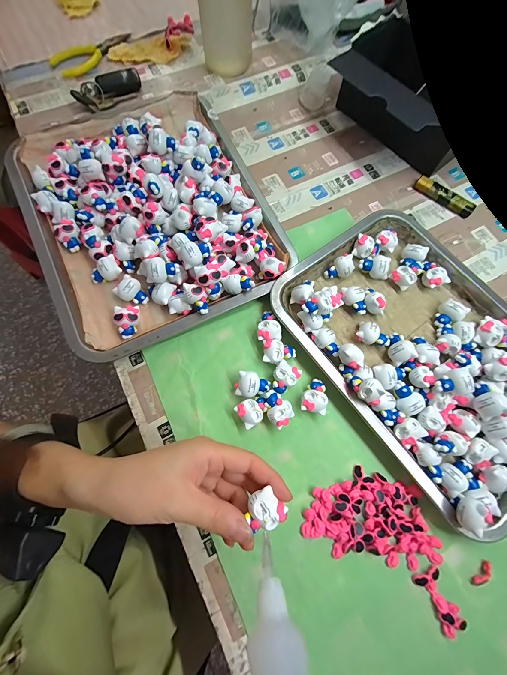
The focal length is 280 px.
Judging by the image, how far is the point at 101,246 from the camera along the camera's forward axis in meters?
0.308

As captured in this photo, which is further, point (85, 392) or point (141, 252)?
point (85, 392)

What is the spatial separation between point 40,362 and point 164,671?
42.24 inches

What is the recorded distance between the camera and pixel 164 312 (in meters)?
0.314

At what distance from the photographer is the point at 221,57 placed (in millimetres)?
392

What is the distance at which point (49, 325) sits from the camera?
1.112 meters

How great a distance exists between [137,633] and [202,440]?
0.248m

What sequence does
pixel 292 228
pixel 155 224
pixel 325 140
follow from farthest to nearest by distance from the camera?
pixel 325 140
pixel 292 228
pixel 155 224

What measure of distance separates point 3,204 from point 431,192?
0.879m

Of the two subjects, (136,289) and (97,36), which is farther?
(97,36)

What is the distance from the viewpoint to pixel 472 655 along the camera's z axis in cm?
22.6

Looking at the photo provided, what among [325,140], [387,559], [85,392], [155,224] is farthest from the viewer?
[85,392]

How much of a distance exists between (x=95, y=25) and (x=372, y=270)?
1.873ft

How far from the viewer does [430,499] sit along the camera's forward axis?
0.836 ft

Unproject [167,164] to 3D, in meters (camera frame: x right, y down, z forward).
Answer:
(-0.103, -0.209, 0.334)

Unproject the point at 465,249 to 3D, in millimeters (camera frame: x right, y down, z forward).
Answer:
(269, -112, 352)

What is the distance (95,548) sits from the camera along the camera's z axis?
0.293m

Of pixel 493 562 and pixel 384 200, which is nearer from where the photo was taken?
pixel 493 562

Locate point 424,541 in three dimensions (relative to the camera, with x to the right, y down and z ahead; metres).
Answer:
(0.151, 0.179, 0.244)

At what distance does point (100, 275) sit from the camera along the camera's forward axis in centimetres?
30.6

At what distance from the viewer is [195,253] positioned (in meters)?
0.285

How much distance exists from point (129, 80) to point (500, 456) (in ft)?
2.054

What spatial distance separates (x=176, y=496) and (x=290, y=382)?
144 millimetres
